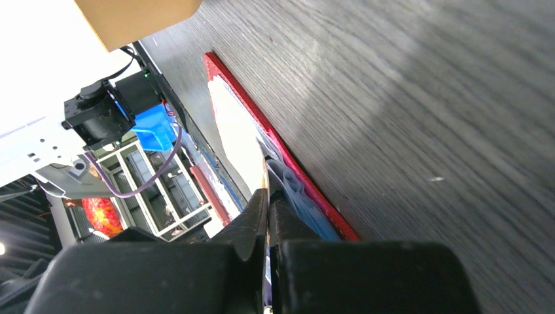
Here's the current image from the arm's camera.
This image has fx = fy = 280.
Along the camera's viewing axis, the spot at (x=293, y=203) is 11.8 cm out.
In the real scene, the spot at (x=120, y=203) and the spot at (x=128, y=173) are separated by 46.6 cm, point to point.
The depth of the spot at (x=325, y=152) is 9.5 cm.
